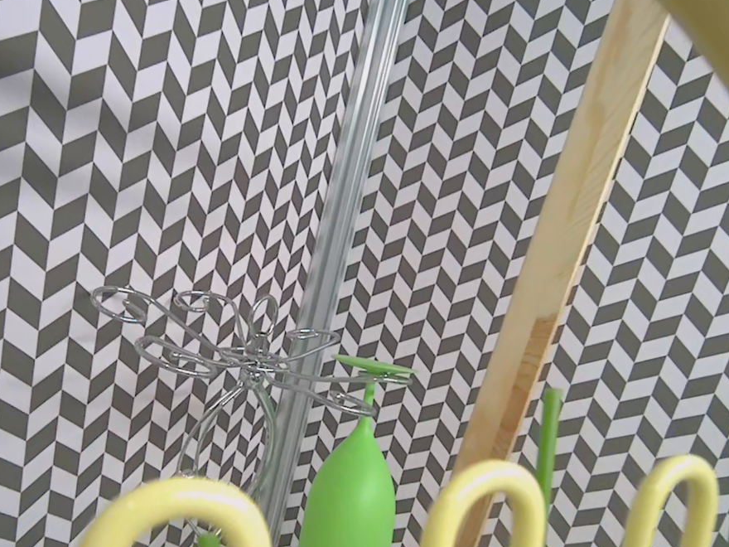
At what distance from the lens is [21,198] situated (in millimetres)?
334

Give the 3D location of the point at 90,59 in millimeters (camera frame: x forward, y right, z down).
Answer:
(356, -169, -121)

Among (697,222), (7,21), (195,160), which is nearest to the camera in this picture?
(7,21)

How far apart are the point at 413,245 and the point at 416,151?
93mm

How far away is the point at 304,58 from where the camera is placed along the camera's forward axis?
0.55m

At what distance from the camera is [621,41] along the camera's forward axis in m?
0.23

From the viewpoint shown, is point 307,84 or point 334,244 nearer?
point 307,84

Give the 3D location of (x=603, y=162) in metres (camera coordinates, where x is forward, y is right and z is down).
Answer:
(0.236, 0.093, -0.039)

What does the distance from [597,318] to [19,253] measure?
1.669 ft

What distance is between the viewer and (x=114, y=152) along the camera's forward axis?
0.39 metres

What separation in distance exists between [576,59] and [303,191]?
11.14 inches

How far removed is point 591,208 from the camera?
0.783ft

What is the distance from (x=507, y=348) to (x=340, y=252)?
0.42 m

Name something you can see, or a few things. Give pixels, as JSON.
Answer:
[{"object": "hanger", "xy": [159, 508]}]

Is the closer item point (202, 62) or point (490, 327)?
point (202, 62)

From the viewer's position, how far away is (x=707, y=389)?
1.784ft

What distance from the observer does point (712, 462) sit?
0.54m

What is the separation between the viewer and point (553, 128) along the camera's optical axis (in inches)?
23.21
